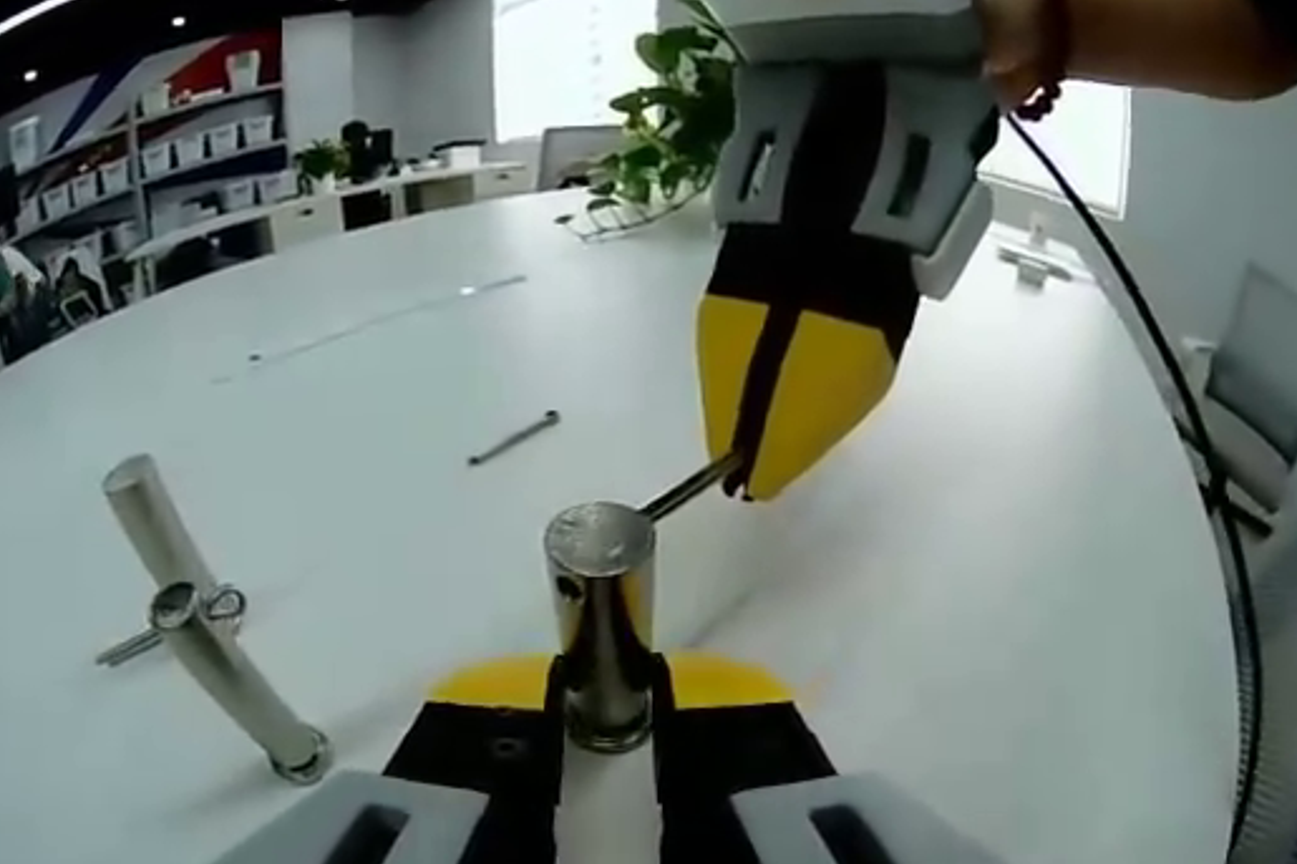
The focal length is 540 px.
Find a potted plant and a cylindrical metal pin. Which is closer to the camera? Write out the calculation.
Potted plant: pixel (678, 119), depth ≈ 64.6 cm
Cylindrical metal pin: pixel (600, 542), depth ≈ 9.3 cm
Comparison: 9.3 < 64.6
Answer: cylindrical metal pin
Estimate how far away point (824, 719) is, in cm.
11.7
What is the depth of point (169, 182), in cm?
327.6
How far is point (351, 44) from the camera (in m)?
4.022
